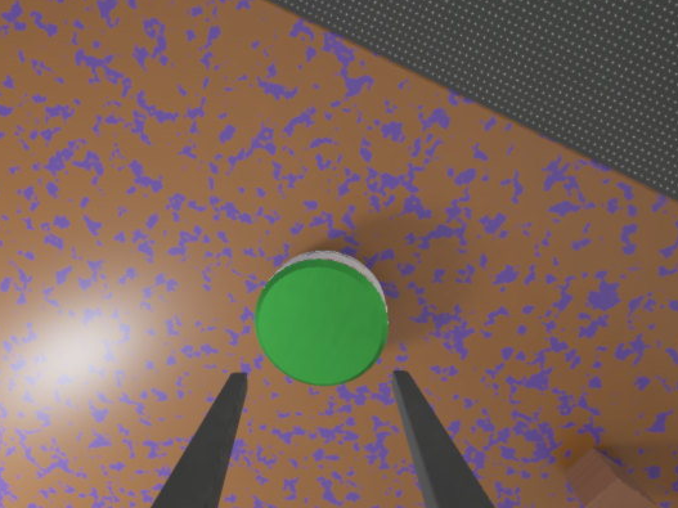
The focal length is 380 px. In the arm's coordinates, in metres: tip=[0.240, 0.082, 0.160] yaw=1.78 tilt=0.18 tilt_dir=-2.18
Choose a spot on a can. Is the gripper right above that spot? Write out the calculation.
Can: pixel (322, 319)
Spot straight below the gripper: (334, 313)
Gap right in the image ≈ -0.008 m
Gap up in the image ≈ -0.004 m
Image right, in the arm's axes = (cos(yaw), sin(yaw)) = (cos(1.78), sin(1.78)) = (-0.208, 0.978)
Image up, in the arm's axes = (-sin(yaw), cos(yaw)) = (-0.978, -0.208)
Move = gap right * image right + gap up * image up = -0.008 * (-0.208, 0.978) + (-0.004) * (-0.978, -0.208) = (0.006, -0.007) m
Goal = tip + move = (0.240, 0.082) + (0.006, -0.007) = (0.246, 0.075) m
Length of the move = sqrt(0.006^2 + (-0.007)^2) = 0.009 m
Lined up (within 0.02 m)? 0.009 < 0.02, so yes
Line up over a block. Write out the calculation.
Block: pixel (607, 490)
Spot straight below the gripper: (334, 313)
Gap right in the image ≈ 0.170 m
Gap up in the image ≈ -0.114 m
Image right, in the arm's axes = (cos(yaw), sin(yaw)) = (cos(1.78), sin(1.78)) = (-0.208, 0.978)
Image up, in the arm's axes = (-sin(yaw), cos(yaw)) = (-0.978, -0.208)
Move = gap right * image right + gap up * image up = 0.170 * (-0.208, 0.978) + (-0.114) * (-0.978, -0.208) = (0.076, 0.190) m
Goal = tip + move = (0.240, 0.082) + (0.076, 0.190) = (0.316, 0.272) m
Length of the move = sqrt(0.076^2 + 0.190^2) = 0.205 m
Lined up to begin with (within 0.02 m)? 0.205 >= 0.02, so no
